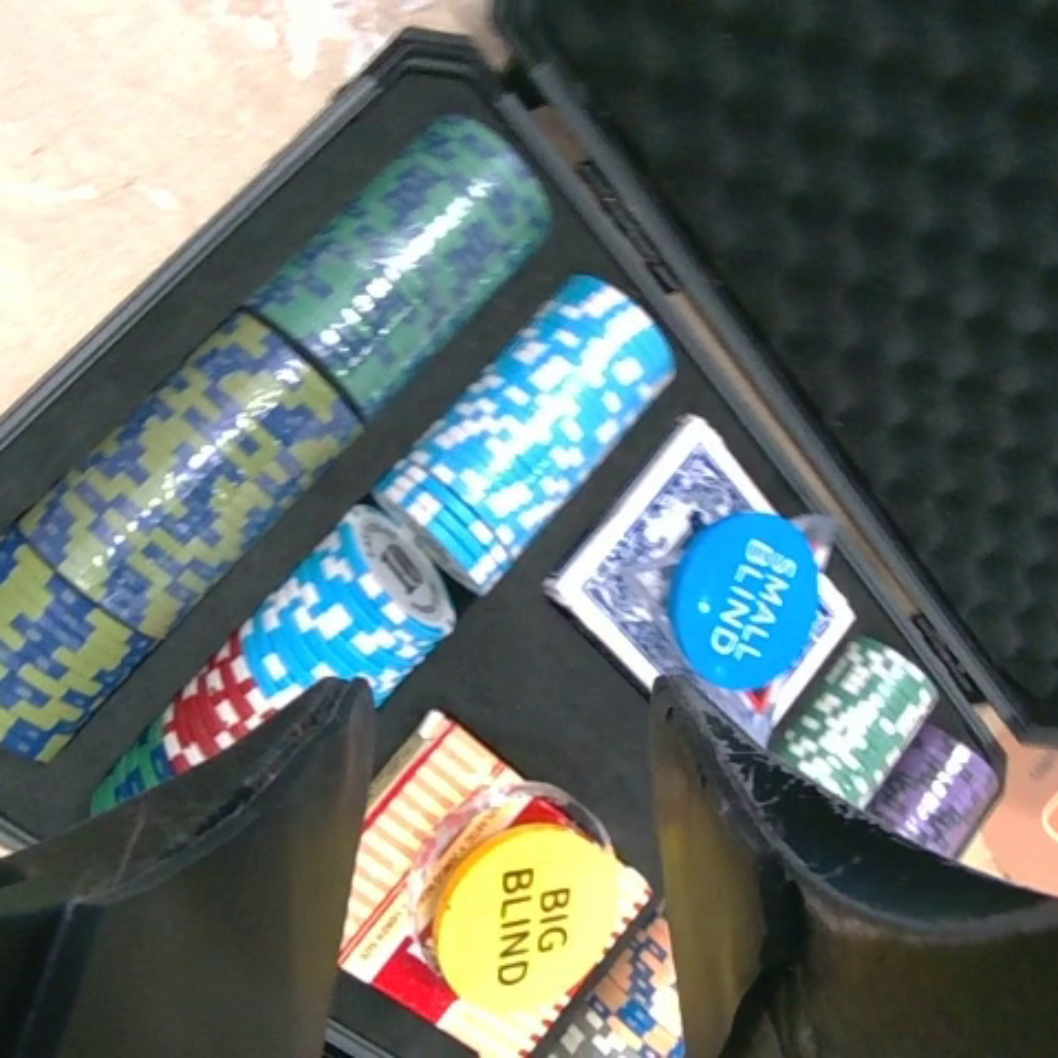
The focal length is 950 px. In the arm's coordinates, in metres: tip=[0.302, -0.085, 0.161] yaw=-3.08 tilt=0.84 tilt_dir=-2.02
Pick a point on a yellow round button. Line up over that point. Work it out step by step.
Yellow round button: at (527, 898)
Spot straight below the gripper: (352, 607)
Error right in the picture ~ 0.039 m
Error up in the picture ~ -0.077 m
Picture right, in the arm's axes = (cos(yaw), sin(yaw)) = (cos(-3.08), sin(-3.08)) = (-0.998, -0.062)
Picture up, in the arm's axes = (-sin(yaw), cos(yaw)) = (0.062, -0.998)
Move = error right * picture right + error up * picture up = 0.039 * (-0.998, -0.062) + (-0.077) * (0.062, -0.998) = (-0.044, 0.074) m
Target = tip + move = (0.302, -0.085) + (-0.044, 0.074) = (0.258, -0.011) m
Distance to move = sqrt((-0.044)**2 + 0.074**2) = 0.086 m
Already lined up (within 0.02 m)? 0.086 >= 0.02, so no
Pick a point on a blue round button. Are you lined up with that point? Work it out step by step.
Blue round button: at (741, 611)
Spot straight below the gripper: (352, 607)
Error right in the picture ~ 0.104 m
Error up in the picture ~ -0.008 m
Picture right, in the arm's axes = (cos(yaw), sin(yaw)) = (cos(-3.08), sin(-3.08)) = (-0.998, -0.062)
Picture up, in the arm's axes = (-sin(yaw), cos(yaw)) = (0.062, -0.998)
Move = error right * picture right + error up * picture up = 0.104 * (-0.998, -0.062) + (-0.008) * (0.062, -0.998) = (-0.104, 0.002) m
Target = tip + move = (0.302, -0.085) + (-0.104, 0.002) = (0.198, -0.083) m
Distance to move = sqrt((-0.104)**2 + 0.002**2) = 0.104 m
Lined up (within 0.02 m)? 0.104 >= 0.02, so no
